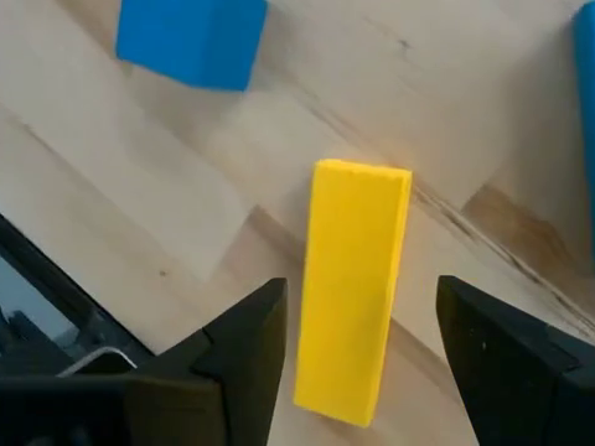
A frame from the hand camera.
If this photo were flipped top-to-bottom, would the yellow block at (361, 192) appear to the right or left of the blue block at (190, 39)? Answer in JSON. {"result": "right"}
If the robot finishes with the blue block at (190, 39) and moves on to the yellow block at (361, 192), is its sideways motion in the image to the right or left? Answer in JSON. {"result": "right"}
